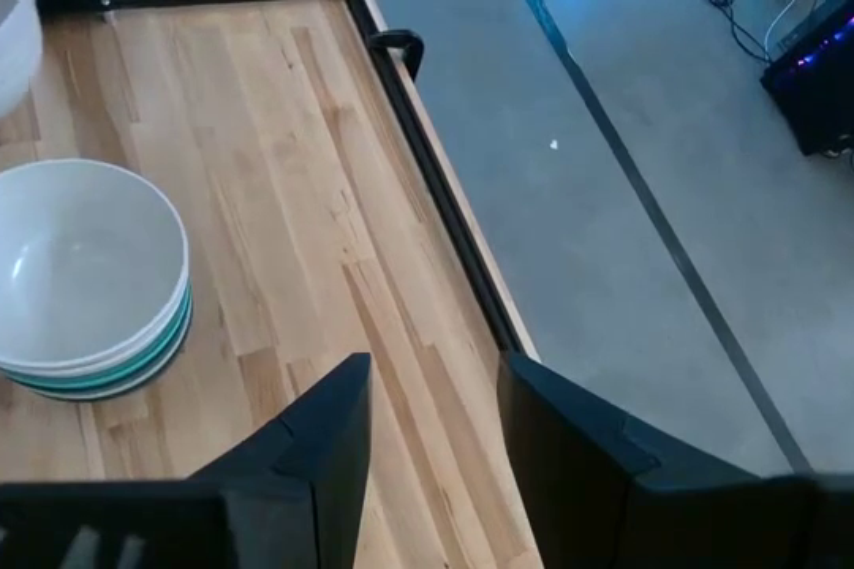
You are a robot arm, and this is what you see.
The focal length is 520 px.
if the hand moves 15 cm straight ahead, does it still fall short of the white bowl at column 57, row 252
yes
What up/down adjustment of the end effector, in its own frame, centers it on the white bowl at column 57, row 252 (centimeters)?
5.5 cm down
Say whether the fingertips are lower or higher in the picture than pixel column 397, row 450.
higher
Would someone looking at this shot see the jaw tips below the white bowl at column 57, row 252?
yes
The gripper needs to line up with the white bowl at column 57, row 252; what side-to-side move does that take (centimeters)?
26.1 cm to the left
